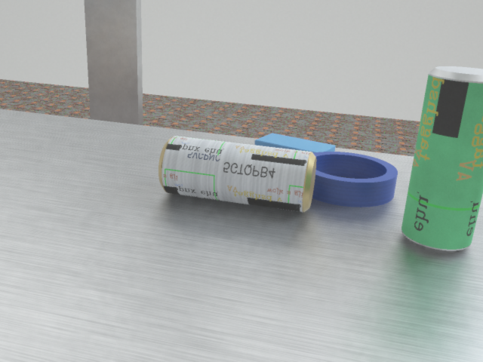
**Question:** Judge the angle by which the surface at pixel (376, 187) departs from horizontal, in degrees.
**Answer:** approx. 90°

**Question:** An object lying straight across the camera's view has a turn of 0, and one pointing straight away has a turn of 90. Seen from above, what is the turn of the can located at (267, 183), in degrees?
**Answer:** approx. 14°

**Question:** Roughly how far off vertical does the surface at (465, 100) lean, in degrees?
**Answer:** approx. 0°

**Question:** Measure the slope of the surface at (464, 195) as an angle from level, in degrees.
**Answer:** approx. 90°

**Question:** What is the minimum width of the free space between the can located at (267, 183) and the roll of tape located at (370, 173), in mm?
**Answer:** approx. 6 mm

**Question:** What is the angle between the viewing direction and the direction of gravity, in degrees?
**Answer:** approx. 70°

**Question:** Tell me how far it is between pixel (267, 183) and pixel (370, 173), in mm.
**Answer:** approx. 154 mm

